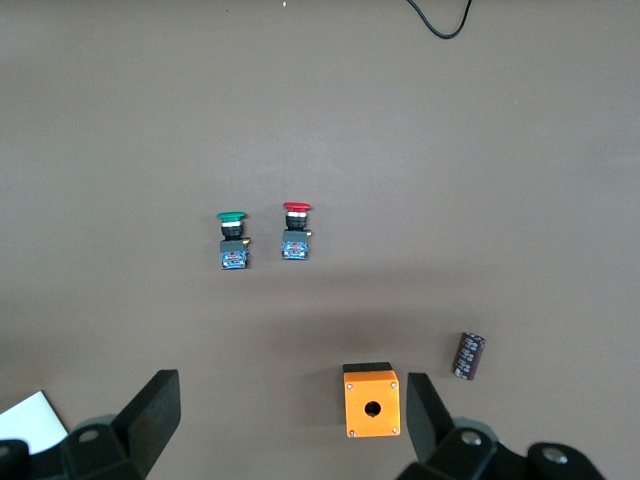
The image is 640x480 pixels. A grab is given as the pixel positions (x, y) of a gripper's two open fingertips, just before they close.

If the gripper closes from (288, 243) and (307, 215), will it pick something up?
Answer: No

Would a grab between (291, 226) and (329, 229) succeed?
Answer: No

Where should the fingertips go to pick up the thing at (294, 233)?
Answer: [[278, 230], [318, 230]]

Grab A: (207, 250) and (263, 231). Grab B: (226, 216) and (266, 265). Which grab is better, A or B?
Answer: A

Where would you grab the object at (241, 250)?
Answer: [[216, 241], [256, 239]]

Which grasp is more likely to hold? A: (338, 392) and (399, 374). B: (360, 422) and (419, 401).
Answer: A

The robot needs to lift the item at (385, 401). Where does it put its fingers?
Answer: [[338, 400], [401, 395]]

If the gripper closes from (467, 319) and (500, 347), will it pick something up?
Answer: No

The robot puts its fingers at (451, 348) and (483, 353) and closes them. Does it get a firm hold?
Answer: Yes

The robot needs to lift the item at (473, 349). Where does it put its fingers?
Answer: [[449, 340], [482, 367]]

